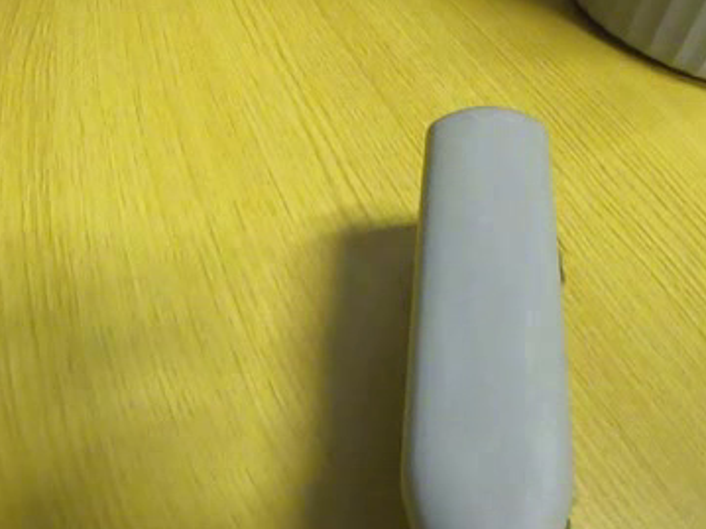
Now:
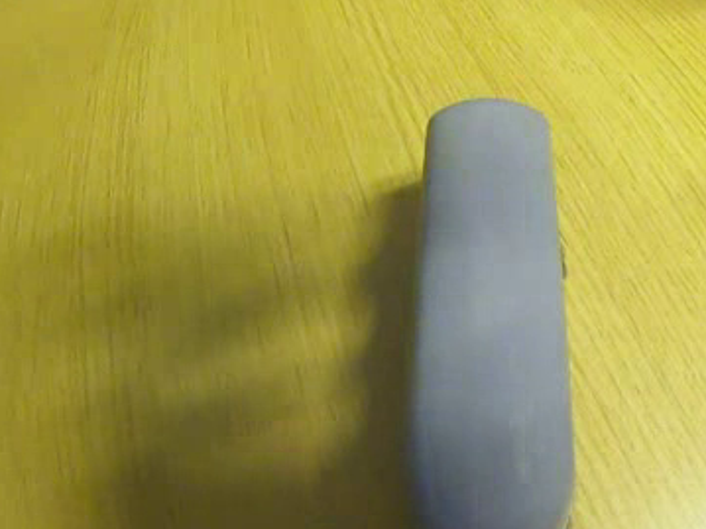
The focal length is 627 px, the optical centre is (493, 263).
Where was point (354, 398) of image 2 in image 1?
[299, 387]
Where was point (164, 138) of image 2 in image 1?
[77, 142]
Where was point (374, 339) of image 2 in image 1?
[310, 332]
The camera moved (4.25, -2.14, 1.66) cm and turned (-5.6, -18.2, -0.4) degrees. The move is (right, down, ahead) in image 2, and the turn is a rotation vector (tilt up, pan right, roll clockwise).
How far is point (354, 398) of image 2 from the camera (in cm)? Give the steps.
Same point in image 1: (299, 387)
Lens distortion: too large to triangulate
Depth by eye ≈ 18.2 cm
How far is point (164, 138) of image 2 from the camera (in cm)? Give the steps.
Same point in image 1: (77, 142)
Lens distortion: too large to triangulate
Depth by eye ≈ 23.7 cm
